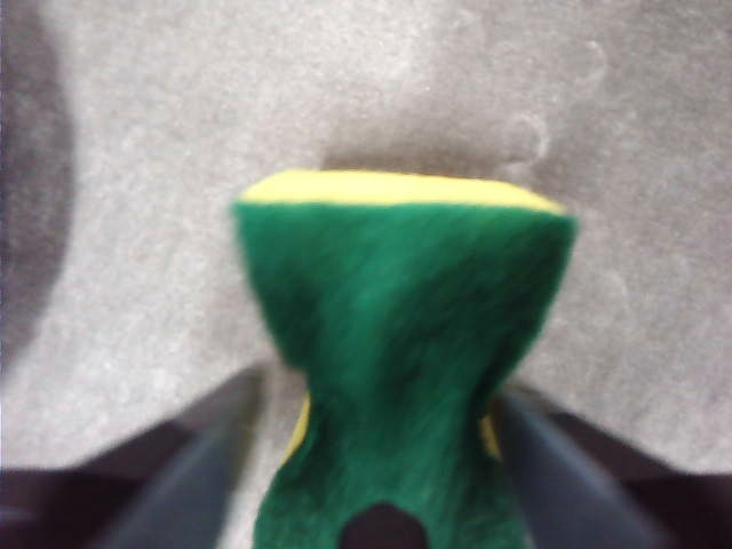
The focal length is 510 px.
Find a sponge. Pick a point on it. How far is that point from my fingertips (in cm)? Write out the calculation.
Where the fingertips would meet: pixel (374, 372), depth ≈ 13.4 cm
Sponge: pixel (405, 288), depth ≈ 10.8 cm
Ahead = object depth - fingertip depth = 10.8 - 13.4 = -2.6 cm
Right of the fingertips ≈ 0.6 cm
Down from the fingertips ≈ -2.3 cm
Straight-line distance = √(ahead² + right² + down²) = √((-2.6)² + 0.6² + (-2.3)²) = 3.5 cm
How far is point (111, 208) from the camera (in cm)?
14.3
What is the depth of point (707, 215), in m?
0.133
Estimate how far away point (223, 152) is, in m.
0.140
